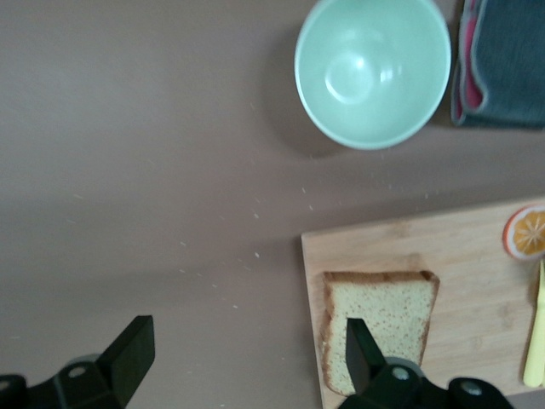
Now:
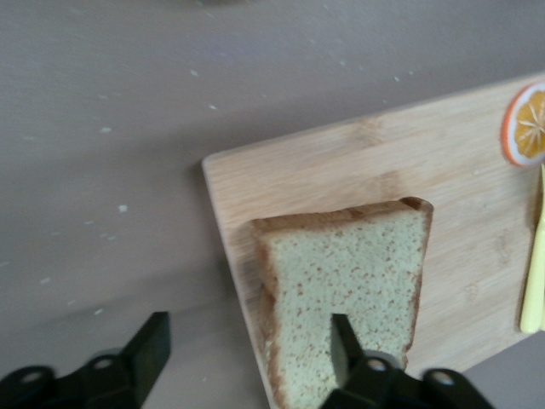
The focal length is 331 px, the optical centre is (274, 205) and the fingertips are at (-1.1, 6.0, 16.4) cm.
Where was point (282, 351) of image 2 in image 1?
[331, 349]
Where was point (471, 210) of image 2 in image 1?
[477, 285]
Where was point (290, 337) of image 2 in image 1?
[338, 343]
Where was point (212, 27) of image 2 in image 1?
[316, 168]
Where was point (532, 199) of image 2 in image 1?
[533, 284]
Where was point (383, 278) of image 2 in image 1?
[401, 319]
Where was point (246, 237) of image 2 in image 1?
[320, 281]
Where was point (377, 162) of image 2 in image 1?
[406, 247]
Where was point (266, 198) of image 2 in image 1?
[334, 261]
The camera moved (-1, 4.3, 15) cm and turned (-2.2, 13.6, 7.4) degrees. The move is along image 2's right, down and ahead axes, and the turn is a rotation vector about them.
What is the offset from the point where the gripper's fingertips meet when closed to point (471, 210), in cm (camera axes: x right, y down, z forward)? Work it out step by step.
Same point in image 1: (477, 285)
Lens distortion: small
Without the rotation = (477, 285) rotated by (2.2, -13.6, -7.4) degrees = (387, 245)
Disparity in x = 387 - 471 = -84 px
Pixels from centre = 387 - 274 = 113 px
Depth = (focal length × move right - pixels from centre × move ahead) / disparity = (331 × (-1) - 113 × 15) / (-84) = (-331 - 1695) / (-84) = -2026 / (-84) = 24.1 cm
Right of the camera ≈ 14.5 cm
Down from the camera ≈ 0.4 cm
From the fingertips = (right, down, depth) - fingertips = (14.5, 0.4, 24.1) - (-1.1, 6.0, 16.4) = (15.6, -5.6, 7.7) cm
Would the fingertips close on that exact spot? no
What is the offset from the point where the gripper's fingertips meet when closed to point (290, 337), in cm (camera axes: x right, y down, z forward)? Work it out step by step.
Same point in image 1: (338, 343)
Lens distortion: small
Without the rotation = (338, 343) rotated by (2.2, -13.6, -7.4) degrees = (274, 321)
Disparity in x = 274 - 290 = -16 px
Pixels from centre = 274 - 274 = 0 px
Depth = (focal length × move right - pixels from centre × move ahead) / disparity = (331 × (-1) - 0 × 15) / (-16) = (-331 - 0) / (-16) = -331 / (-16) = 20.7 cm
Right of the camera = (x - centre x) × depth / focal length = (290 - 274) × 20.7 / 331 = 1.0 cm
Down from the camera = (y - centre y) × depth / focal length = (337 - 205) × 20.7 / 331 = 8.3 cm
From the fingertips = (right, down, depth) - fingertips = (1.0, 8.3, 20.7) - (-1.1, 6.0, 16.4) = (2.1, 2.3, 4.3) cm
Would the fingertips close on that exact spot? no
